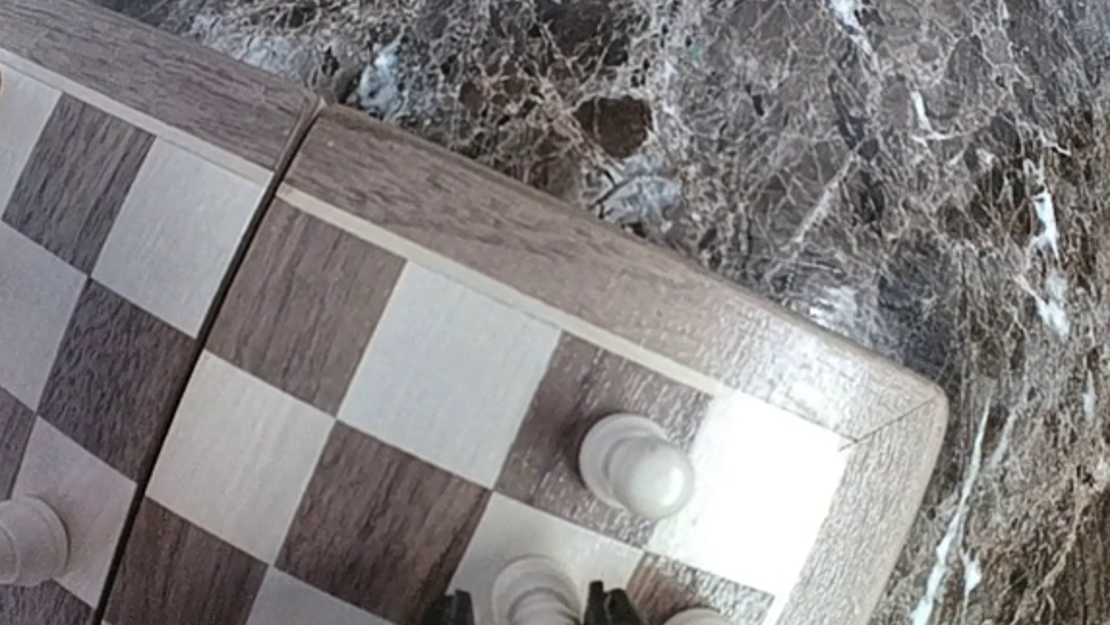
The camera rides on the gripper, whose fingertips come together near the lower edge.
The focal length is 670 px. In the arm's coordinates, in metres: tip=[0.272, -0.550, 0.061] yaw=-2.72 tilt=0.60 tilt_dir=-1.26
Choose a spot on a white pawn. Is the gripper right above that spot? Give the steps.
White pawn: at (633, 467)
Spot straight below the gripper: (530, 620)
Offset right in the picture ≈ 0.014 m
Offset up in the picture ≈ 0.026 m
Picture right, in the arm's axes = (cos(yaw), sin(yaw)) = (cos(-2.72), sin(-2.72)) = (-0.912, -0.409)
Picture up, in the arm's axes = (-sin(yaw), cos(yaw)) = (0.409, -0.912)
Move = offset right · picture right + offset up · picture up = 0.014 · (-0.912, -0.409) + 0.026 · (0.409, -0.912) = (-0.002, -0.029) m
Target = tip + move = (0.272, -0.550) + (-0.002, -0.029) = (0.270, -0.579) m
Length of the move = √((-0.002)² + (-0.029)²) = 0.029 m
Lined up (within 0.02 m)? 0.029 ≥ 0.02, so no
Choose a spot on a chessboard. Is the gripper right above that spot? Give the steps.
Chessboard: at (302, 360)
Spot straight below the gripper: (530, 620)
Offset right in the picture ≈ -0.038 m
Offset up in the picture ≈ 0.041 m
Picture right, in the arm's axes = (cos(yaw), sin(yaw)) = (cos(-2.72), sin(-2.72)) = (-0.912, -0.409)
Picture up, in the arm's axes = (-sin(yaw), cos(yaw)) = (0.409, -0.912)
Move = offset right · picture right + offset up · picture up = -0.038 · (-0.912, -0.409) + 0.041 · (0.409, -0.912) = (0.051, -0.022) m
Target = tip + move = (0.272, -0.550) + (0.051, -0.022) = (0.323, -0.572) m
Length of the move = √(0.051² + (-0.022)²) = 0.056 m
Lined up (within 0.02 m)? 0.056 ≥ 0.02, so no
